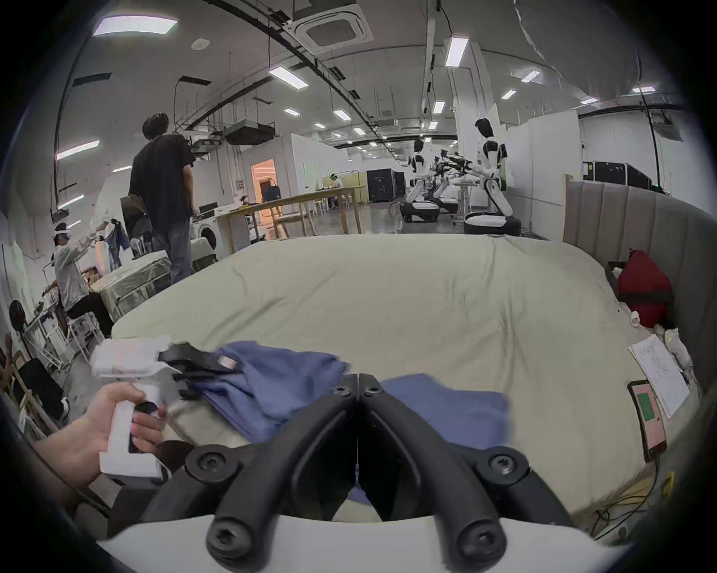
What depth would a depth sensor at the camera report for the spot at pixel (x=490, y=434)? (in meters)
0.17m
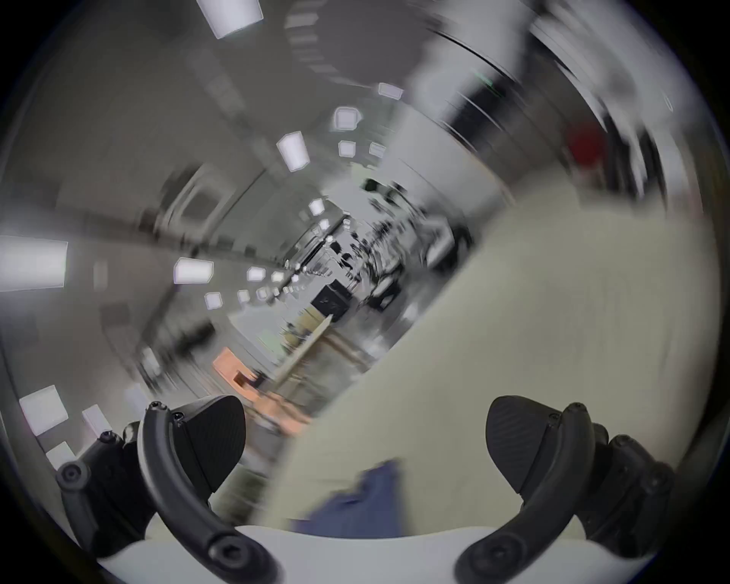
What depth would a depth sensor at the camera report for the spot at pixel (x=384, y=294)? (in meters)
3.88m
